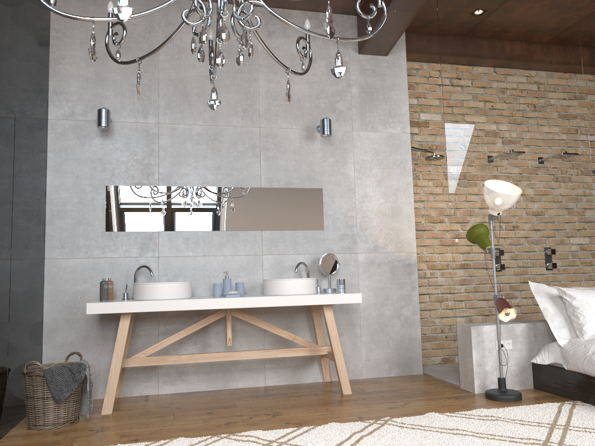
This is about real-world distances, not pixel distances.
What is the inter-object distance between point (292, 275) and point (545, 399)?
6.99 ft

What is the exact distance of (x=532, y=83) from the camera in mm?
4510

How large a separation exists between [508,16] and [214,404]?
13.3ft

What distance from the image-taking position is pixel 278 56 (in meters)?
4.68

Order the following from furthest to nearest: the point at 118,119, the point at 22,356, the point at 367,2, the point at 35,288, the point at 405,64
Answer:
the point at 405,64
the point at 367,2
the point at 118,119
the point at 35,288
the point at 22,356

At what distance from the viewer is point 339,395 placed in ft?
12.8

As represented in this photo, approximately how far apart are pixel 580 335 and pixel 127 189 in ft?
11.9

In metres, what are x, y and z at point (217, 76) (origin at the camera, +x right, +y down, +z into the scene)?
(-0.70, -1.29, 4.53)

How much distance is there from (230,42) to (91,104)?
1.32 meters

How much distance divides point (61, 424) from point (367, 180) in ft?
10.1

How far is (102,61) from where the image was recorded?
4.32 meters

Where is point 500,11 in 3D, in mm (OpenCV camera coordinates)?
(1780, -1851, 4516)

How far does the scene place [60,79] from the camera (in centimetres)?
422

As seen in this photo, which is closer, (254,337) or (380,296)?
(254,337)

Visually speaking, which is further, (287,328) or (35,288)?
(287,328)

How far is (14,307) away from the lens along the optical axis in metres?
3.31

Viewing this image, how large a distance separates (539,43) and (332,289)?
2.86 meters

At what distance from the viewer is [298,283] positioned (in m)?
4.01

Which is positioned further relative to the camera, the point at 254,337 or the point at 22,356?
the point at 254,337

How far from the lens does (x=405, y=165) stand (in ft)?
15.9

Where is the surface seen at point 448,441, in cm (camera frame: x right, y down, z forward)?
(80, 116, 275)

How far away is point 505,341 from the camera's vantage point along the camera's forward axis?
12.9ft

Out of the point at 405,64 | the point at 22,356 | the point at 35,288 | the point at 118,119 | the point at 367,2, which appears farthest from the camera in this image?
the point at 405,64
